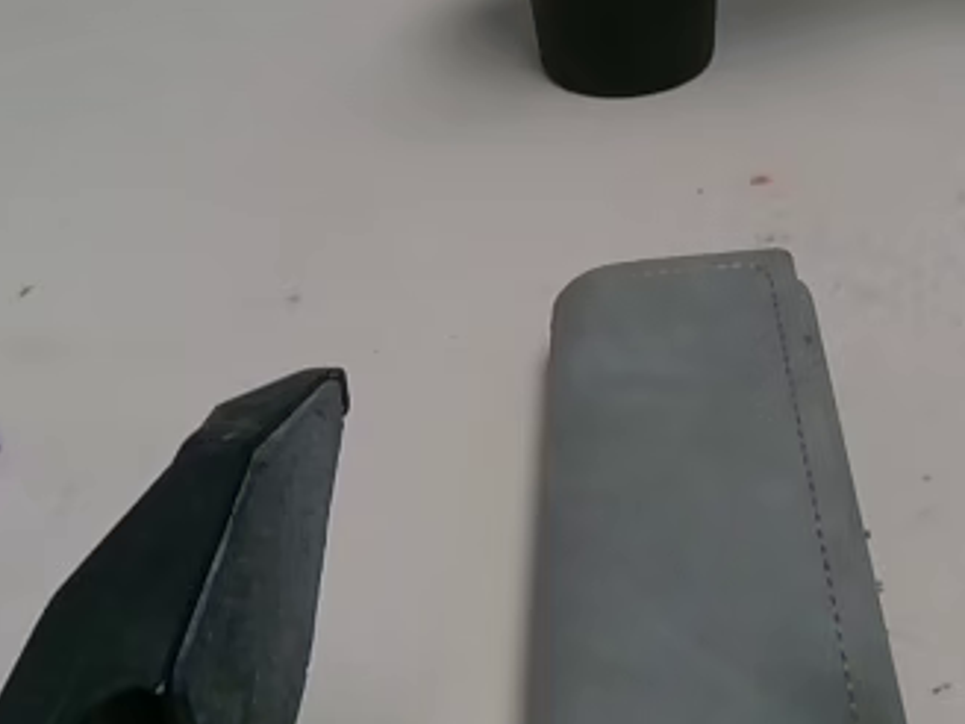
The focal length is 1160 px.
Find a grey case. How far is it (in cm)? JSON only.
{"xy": [716, 722], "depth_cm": 16.9}
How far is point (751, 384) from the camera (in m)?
0.224
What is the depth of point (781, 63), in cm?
38.9
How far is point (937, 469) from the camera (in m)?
0.238
